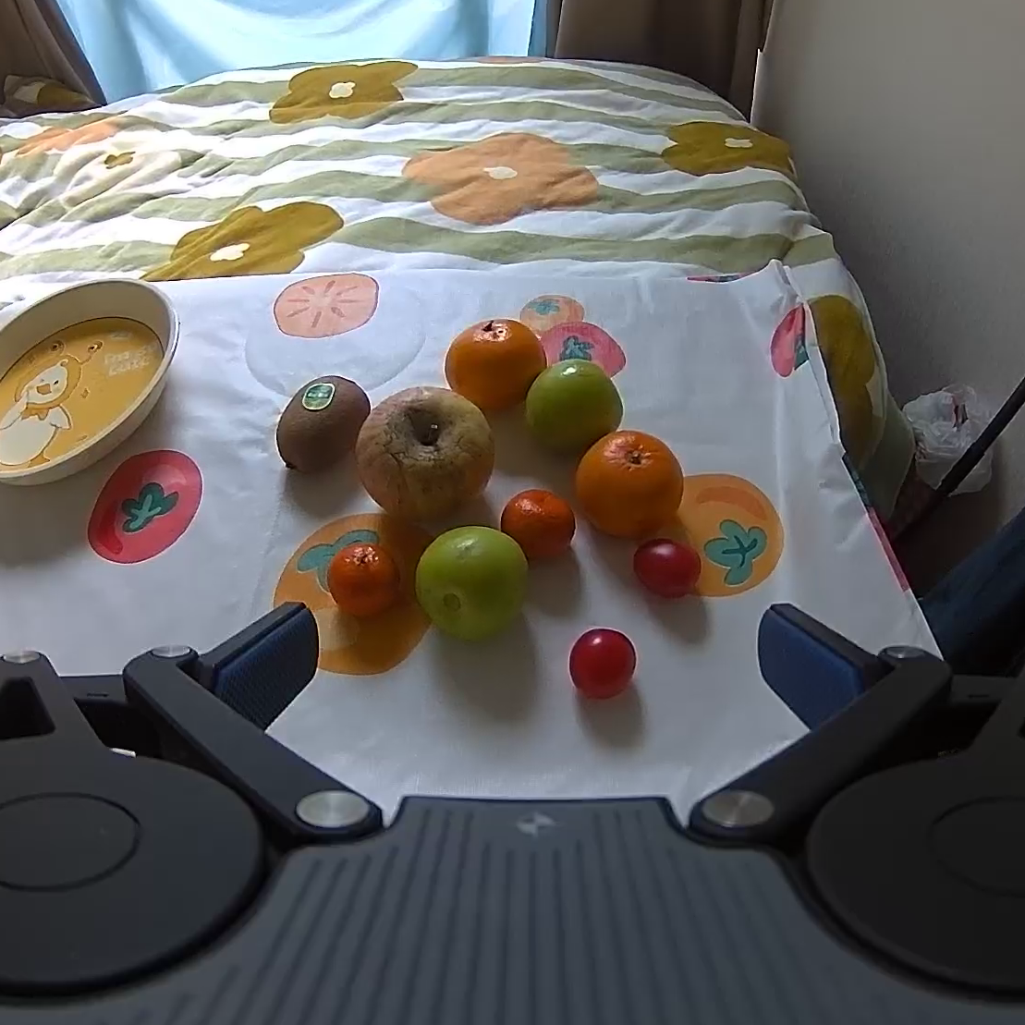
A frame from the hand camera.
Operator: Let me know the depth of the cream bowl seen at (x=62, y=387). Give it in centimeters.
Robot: 42.8 centimeters
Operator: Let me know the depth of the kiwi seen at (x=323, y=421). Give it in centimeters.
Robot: 38.5 centimeters
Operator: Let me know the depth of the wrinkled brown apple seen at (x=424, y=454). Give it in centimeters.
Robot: 34.5 centimeters
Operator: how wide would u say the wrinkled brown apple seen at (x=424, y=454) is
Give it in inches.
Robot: 2.9 inches
